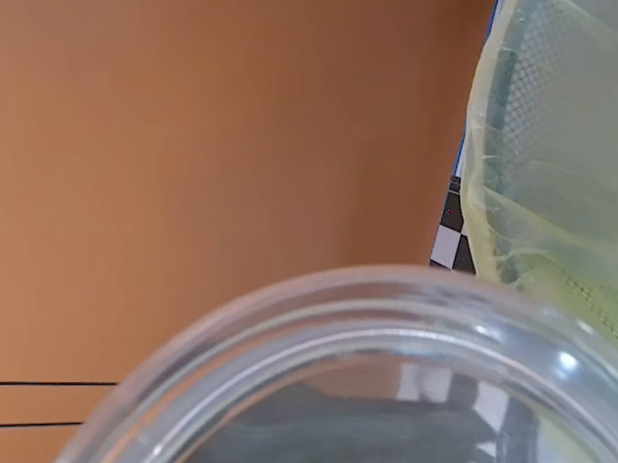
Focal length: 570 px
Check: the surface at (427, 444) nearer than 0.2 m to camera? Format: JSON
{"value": true}
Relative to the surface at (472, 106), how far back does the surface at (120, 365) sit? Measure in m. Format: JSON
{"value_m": 0.348}
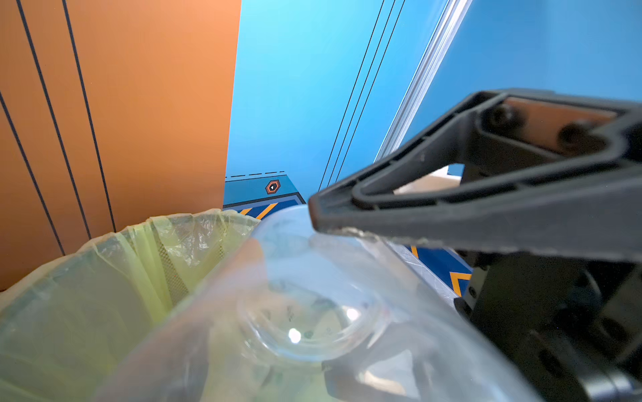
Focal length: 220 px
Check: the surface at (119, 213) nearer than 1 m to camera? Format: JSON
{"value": true}
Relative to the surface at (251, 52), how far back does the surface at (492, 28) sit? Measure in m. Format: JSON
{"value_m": 0.180}
